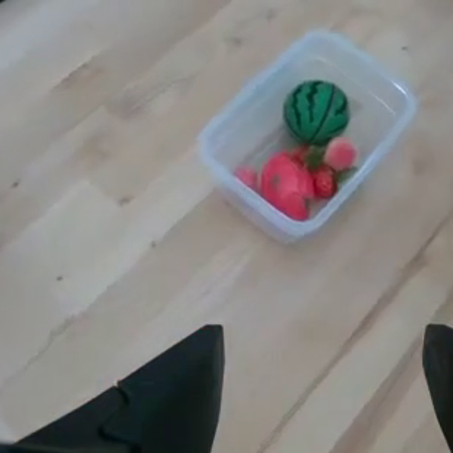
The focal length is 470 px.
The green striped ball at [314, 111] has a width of 0.06 m.
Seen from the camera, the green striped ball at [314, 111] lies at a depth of 0.42 m.
